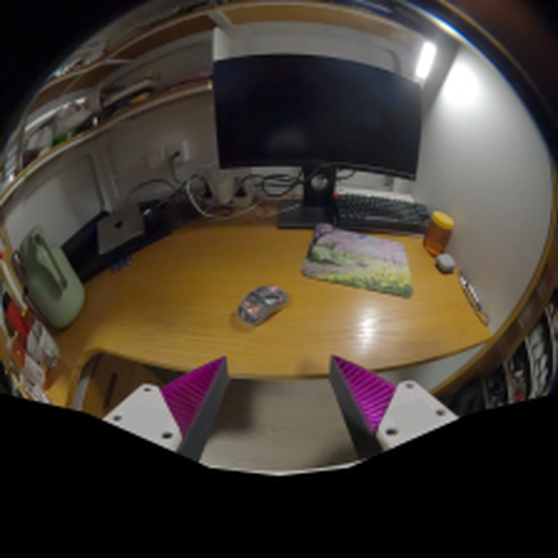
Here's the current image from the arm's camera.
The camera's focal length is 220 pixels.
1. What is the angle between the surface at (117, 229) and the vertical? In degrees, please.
Around 84°
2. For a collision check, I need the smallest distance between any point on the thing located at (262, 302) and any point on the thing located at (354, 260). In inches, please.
Around 3.4 in
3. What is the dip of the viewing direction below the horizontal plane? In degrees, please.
Around 45°
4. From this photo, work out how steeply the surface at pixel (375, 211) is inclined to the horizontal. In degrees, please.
Around 15°
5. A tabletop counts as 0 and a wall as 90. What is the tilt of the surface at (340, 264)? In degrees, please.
Around 1°
